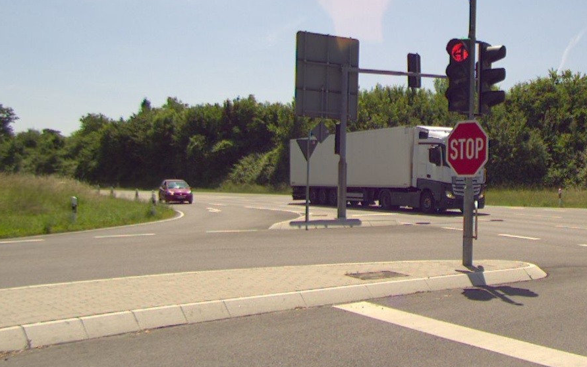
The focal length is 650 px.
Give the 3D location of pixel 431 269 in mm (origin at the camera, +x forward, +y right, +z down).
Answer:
(9476, 2068, 1237)

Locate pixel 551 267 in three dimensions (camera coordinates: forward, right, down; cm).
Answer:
(1034, 430, 136)

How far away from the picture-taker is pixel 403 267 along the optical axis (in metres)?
9.63

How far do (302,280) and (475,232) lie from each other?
959 centimetres

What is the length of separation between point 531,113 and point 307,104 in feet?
125

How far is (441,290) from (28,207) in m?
18.5

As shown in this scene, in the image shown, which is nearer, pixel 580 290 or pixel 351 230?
pixel 580 290

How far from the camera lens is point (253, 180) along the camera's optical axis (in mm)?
73518

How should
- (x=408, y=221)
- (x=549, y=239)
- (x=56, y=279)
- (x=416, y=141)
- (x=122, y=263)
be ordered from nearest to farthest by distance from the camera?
(x=56, y=279) < (x=122, y=263) < (x=549, y=239) < (x=408, y=221) < (x=416, y=141)

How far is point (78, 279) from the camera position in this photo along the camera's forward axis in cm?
891

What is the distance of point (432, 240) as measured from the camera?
48.0 feet

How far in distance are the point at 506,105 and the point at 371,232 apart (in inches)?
1782

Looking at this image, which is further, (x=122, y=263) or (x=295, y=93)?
(x=295, y=93)

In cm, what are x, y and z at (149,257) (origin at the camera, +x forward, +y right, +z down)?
(1223, -254, 128)

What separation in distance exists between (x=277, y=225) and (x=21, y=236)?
6845mm

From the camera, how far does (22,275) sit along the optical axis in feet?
34.5

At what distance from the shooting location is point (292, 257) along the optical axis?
1202cm

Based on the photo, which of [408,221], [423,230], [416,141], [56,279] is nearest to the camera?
[56,279]

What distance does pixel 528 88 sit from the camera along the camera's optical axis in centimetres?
5700

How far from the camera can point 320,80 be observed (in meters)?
24.4

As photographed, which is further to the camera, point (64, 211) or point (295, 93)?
point (295, 93)

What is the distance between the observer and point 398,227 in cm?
1862

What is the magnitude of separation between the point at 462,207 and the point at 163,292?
950 inches
